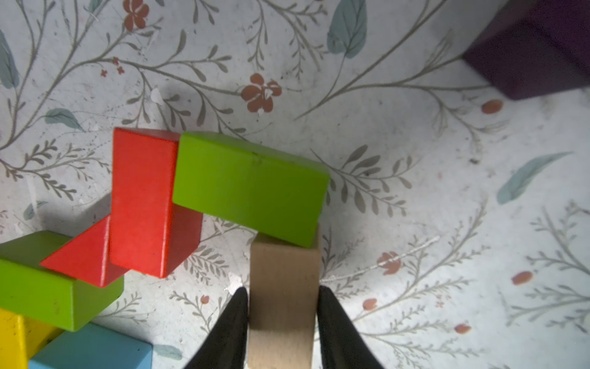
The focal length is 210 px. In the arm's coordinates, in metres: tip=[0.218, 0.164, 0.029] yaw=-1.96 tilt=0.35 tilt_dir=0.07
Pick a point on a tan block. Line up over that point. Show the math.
Tan block: pixel (284, 287)
Spot straight below the gripper: (286, 298)
Offset right in the picture: about 0.000 m
Offset up in the picture: about 0.012 m
Picture right, in the arm's axes = (cos(yaw), sin(yaw)) = (cos(-1.96), sin(-1.96)) = (-0.379, -0.925)
Picture up, in the arm's axes = (-sin(yaw), cos(yaw)) = (0.925, -0.379)
Move = offset right * picture right + offset up * picture up = 0.000 * (-0.379, -0.925) + 0.012 * (0.925, -0.379) = (0.011, -0.005) m
Goal = tip + move = (0.218, 0.164) + (0.011, -0.005) = (0.229, 0.159) m
Distance to move = sqrt(0.011^2 + (-0.005)^2) = 0.012 m
Lined up to begin with (within 0.02 m)? 0.012 < 0.02, so yes
